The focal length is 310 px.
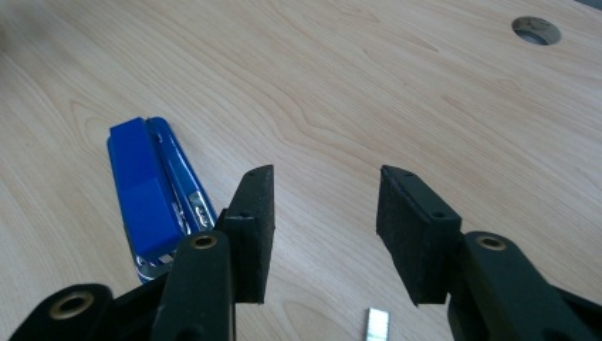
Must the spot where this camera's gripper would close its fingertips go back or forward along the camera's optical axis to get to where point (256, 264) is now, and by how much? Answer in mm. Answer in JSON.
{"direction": "back", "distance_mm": 37}

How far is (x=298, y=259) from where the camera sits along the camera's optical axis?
0.20 metres

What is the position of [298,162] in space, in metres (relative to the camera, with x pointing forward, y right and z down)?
(0.241, -0.001, -0.006)

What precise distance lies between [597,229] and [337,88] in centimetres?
21.8

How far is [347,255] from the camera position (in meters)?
0.20

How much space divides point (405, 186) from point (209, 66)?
0.26 meters

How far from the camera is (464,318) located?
6.5cm

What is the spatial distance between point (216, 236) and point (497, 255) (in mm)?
60

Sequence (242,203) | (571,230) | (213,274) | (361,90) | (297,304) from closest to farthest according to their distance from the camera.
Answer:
(213,274) → (242,203) → (297,304) → (571,230) → (361,90)

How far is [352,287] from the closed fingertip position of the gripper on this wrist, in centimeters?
10.8

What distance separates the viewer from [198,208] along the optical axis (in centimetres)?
20.5

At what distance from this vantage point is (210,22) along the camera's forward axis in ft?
1.09

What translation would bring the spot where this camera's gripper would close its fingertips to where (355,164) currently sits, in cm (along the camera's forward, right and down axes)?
(12.8, 3.4, -1.1)

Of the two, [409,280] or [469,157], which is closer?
[409,280]

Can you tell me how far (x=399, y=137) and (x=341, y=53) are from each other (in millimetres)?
111

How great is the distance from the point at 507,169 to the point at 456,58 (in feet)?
0.42

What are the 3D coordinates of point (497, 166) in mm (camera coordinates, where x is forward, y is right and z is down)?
(239, 154, -3)

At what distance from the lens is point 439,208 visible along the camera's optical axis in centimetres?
7.4

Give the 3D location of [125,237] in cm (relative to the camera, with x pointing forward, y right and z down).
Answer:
(21.0, -12.0, 4.6)

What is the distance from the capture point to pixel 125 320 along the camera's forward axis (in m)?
0.06

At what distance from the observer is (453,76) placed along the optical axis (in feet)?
0.95

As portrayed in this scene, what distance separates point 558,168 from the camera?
0.780 feet

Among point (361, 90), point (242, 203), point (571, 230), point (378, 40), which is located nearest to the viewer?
point (242, 203)

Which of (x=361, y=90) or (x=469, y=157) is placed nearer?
(x=469, y=157)

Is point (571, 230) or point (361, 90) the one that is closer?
point (571, 230)

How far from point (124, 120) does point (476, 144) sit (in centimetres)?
29.5

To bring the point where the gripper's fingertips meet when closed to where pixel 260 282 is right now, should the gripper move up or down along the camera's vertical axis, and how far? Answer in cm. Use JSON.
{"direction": "down", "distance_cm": 2.1}
